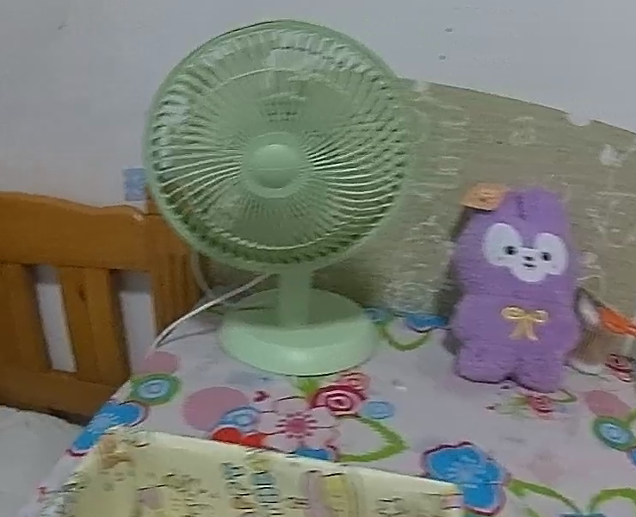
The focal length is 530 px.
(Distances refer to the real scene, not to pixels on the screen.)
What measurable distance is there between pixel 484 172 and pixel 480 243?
102 mm

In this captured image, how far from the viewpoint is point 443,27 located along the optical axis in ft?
1.787

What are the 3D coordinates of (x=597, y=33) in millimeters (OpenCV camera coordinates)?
(302, -278, 506)

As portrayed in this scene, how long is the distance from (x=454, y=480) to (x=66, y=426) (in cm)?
43.1

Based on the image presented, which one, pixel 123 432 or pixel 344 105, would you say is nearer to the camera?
pixel 123 432

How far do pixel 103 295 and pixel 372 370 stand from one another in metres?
0.408

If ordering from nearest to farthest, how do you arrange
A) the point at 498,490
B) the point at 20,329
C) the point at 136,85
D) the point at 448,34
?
the point at 498,490 → the point at 448,34 → the point at 136,85 → the point at 20,329

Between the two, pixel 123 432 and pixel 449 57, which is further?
pixel 449 57

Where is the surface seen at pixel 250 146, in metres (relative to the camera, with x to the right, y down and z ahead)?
(-0.050, -0.086, 0.390)

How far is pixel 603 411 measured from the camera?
0.477m

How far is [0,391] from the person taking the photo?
2.673 ft

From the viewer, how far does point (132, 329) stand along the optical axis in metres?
0.741

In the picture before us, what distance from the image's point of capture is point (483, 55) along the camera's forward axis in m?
0.547

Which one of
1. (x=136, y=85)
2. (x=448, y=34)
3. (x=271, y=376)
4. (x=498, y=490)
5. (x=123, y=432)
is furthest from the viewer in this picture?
(x=136, y=85)

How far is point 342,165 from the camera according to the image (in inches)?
15.75

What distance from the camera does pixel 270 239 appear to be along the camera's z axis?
16.95 inches

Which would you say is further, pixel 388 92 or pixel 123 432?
pixel 388 92

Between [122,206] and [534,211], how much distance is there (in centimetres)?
50.0

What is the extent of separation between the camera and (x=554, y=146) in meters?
0.561

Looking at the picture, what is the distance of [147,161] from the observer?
0.420 metres

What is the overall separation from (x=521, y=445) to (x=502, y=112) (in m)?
0.362

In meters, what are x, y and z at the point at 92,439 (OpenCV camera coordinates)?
(-0.191, 0.140, 0.395)

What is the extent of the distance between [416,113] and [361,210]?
8.66 inches
